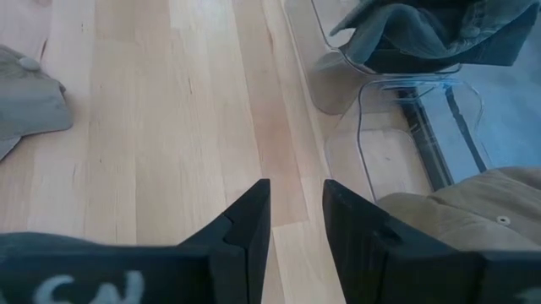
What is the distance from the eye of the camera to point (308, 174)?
34.5cm

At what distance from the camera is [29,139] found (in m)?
0.28

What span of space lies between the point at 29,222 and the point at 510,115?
2368 millimetres

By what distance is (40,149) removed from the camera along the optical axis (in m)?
0.28

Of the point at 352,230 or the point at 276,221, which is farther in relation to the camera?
the point at 276,221

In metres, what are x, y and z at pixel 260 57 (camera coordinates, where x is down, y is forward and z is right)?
(-0.136, 0.396, -0.014)

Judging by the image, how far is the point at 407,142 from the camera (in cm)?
40.1

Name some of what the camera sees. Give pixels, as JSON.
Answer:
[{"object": "clear stand", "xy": [372, 84]}]

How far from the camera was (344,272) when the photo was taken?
0.277 ft

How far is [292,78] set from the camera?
395mm

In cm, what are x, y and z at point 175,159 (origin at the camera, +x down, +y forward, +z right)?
(0.9, 31.2, -10.8)

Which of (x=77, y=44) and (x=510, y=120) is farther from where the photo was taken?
(x=510, y=120)

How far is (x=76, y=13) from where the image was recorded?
35.0 centimetres

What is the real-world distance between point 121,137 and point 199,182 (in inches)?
4.00

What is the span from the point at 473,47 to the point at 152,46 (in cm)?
37.5

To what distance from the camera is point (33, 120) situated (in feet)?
0.88

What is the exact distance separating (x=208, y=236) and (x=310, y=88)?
358 mm

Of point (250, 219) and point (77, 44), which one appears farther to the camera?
point (77, 44)
